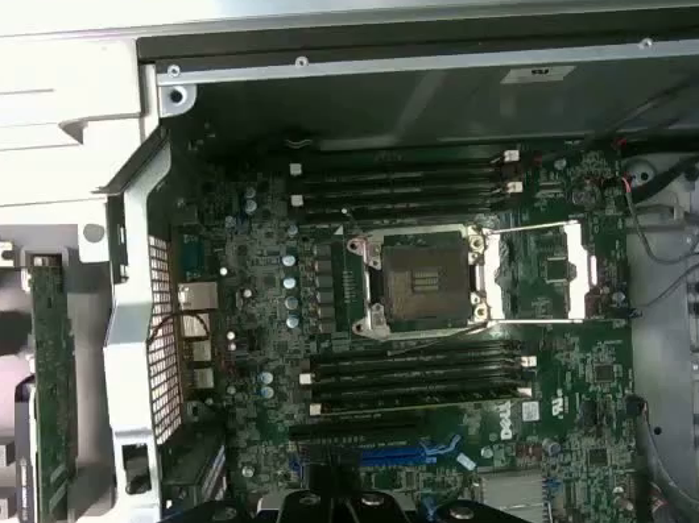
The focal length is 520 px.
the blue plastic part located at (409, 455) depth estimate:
35 centimeters
